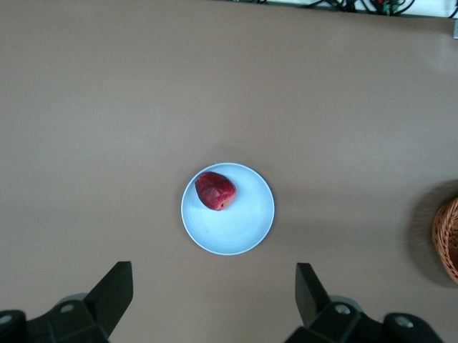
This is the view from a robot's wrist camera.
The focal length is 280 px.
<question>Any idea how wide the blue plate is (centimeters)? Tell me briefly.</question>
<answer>Close to 20.0 cm.</answer>
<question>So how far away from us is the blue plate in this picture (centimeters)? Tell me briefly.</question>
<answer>61.6 cm or so.</answer>
